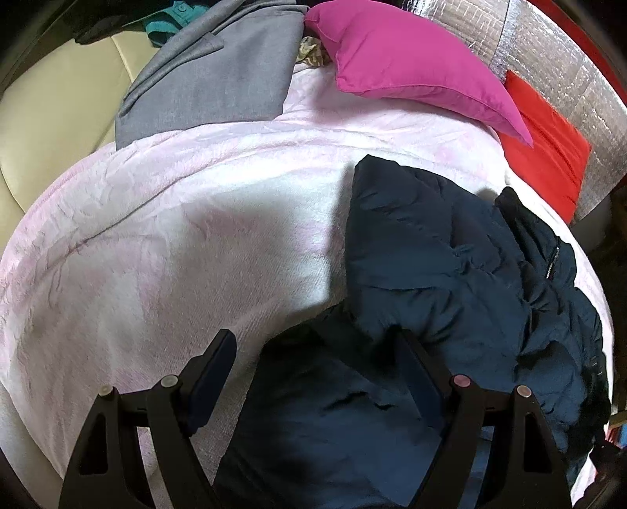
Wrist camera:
Determine whether the pillow at pixel (x=411, y=74) is positioned at a distance of less than 3 in from the camera. Answer yes or no.
no

How much distance separates the camera from the spot at pixel (x=184, y=85)? Answer in inches. Number only.
8.7

Find the real distance, not the image one, between the folded garment at pixel (x=220, y=79) and the pillow at pixel (x=411, y=74). Answer in inches. Number only.
9.8

How much farther than the spot at pixel (x=265, y=462) is the blanket at pixel (x=175, y=243) from the camera? Answer in inches. Number only.
2.9

Give me the depth of the folded garment at pixel (x=220, y=79). Answer in inches. Number only.
9.3

Can you tell me whether the spot at pixel (x=329, y=100) or the spot at pixel (x=297, y=393) is closer to the camera?
spot at pixel (x=297, y=393)

